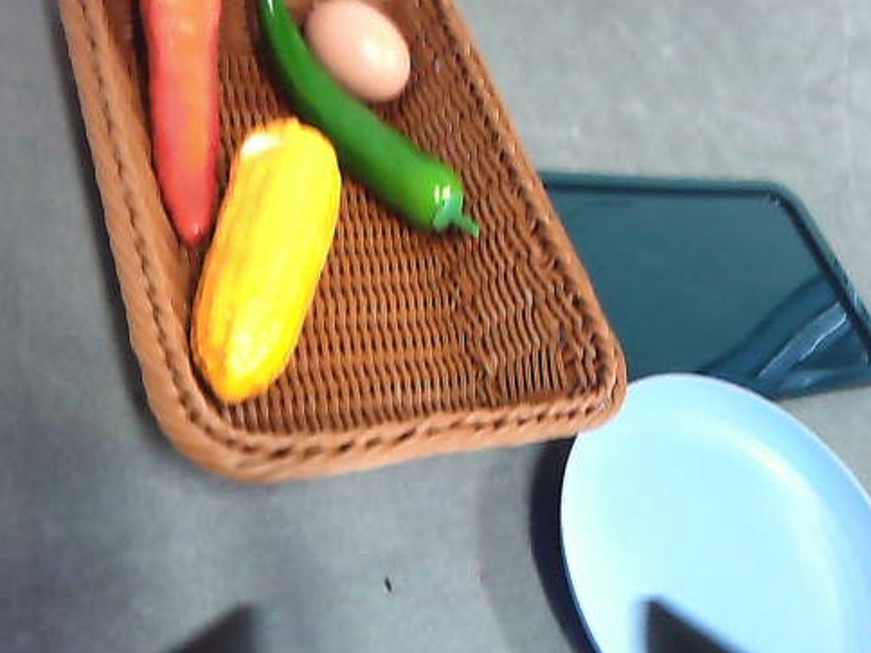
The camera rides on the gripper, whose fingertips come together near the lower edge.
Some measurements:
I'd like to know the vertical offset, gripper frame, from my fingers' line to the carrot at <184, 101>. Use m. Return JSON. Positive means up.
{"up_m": 0.078}

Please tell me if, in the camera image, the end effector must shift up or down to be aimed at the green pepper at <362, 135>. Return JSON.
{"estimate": "up"}

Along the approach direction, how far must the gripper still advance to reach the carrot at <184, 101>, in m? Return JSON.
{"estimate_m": 0.272}

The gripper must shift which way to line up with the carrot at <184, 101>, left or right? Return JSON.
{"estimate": "left"}

